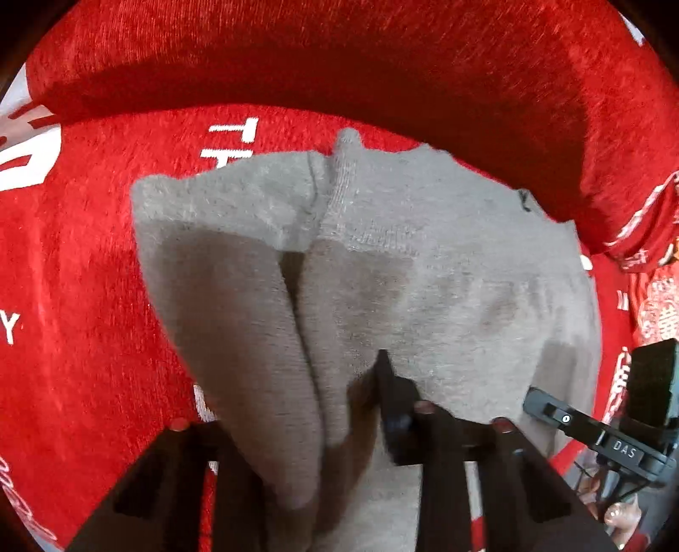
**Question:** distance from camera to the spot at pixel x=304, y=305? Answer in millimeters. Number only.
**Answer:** 122

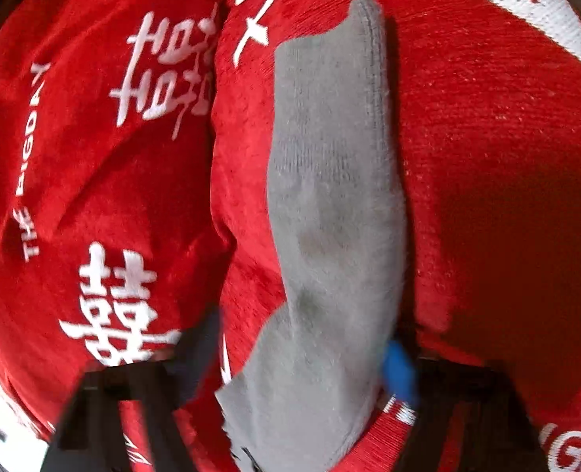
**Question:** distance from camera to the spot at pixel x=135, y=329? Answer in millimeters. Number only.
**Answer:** 257

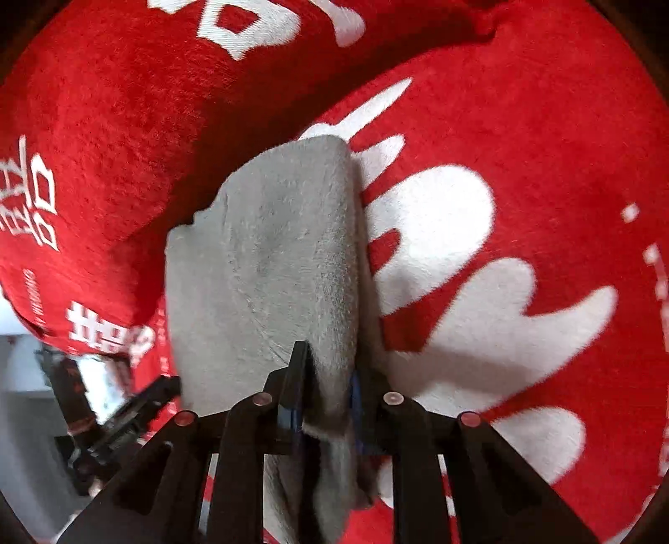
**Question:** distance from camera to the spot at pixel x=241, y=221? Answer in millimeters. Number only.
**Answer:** 175

